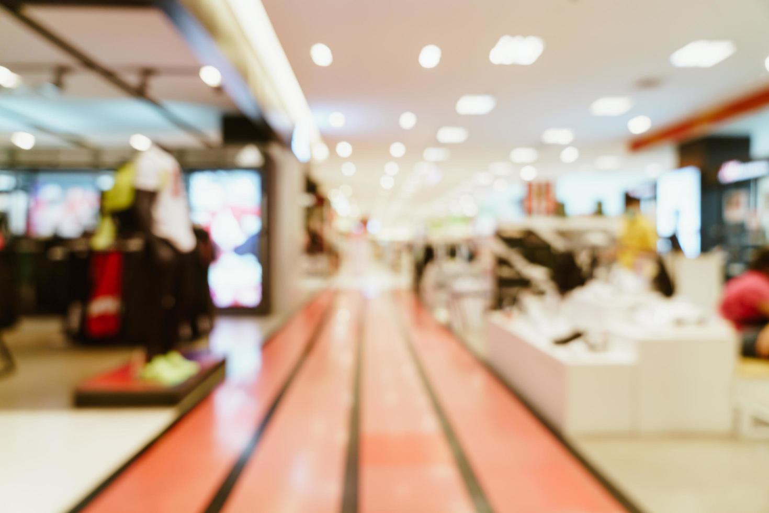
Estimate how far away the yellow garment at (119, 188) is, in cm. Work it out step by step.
Endpoints: (124, 164), (119, 211)
Actual size ≈ 35.2 cm
Size in pixels = √((124 - 119)² + (211 - 164)²) = 47 px
Focal length ≈ 480 px
Distance from the camera = focal length · actual size / size in pixels = 480 · 35.2 / 47 = 359.5 cm
